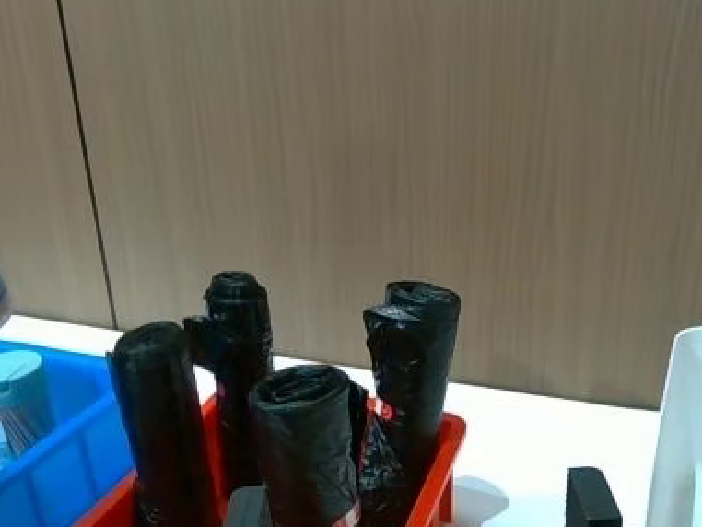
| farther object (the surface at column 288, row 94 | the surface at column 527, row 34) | the surface at column 288, row 94 |
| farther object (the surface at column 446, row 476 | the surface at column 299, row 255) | the surface at column 299, row 255 |
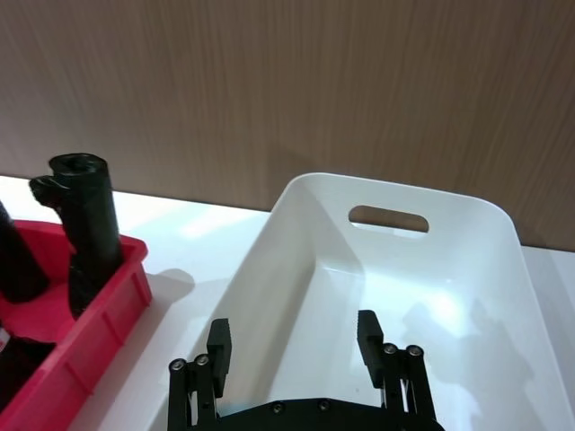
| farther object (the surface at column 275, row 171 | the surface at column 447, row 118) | the surface at column 275, row 171 |
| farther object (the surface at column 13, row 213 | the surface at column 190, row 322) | the surface at column 13, row 213 |
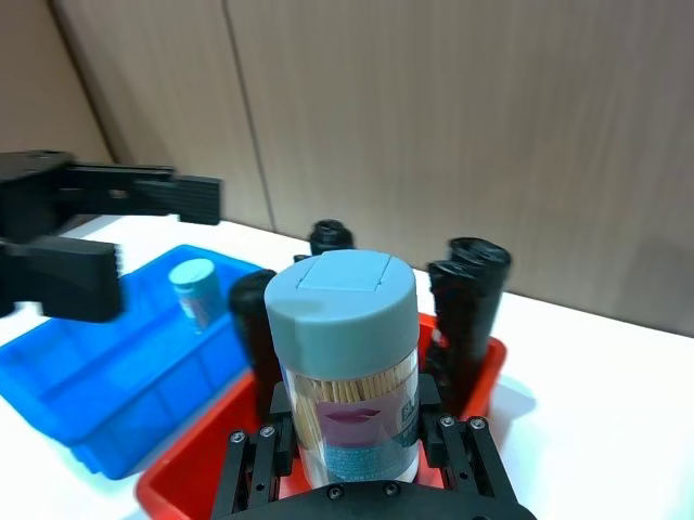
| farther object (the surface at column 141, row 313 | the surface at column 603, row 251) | the surface at column 141, row 313 |
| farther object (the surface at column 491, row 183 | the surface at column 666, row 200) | the surface at column 491, row 183 |
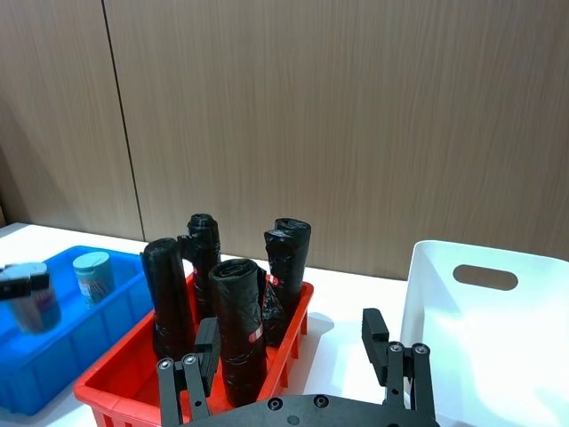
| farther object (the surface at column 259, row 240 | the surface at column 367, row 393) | the surface at column 259, row 240 |
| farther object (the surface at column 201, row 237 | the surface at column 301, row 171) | the surface at column 301, row 171 |
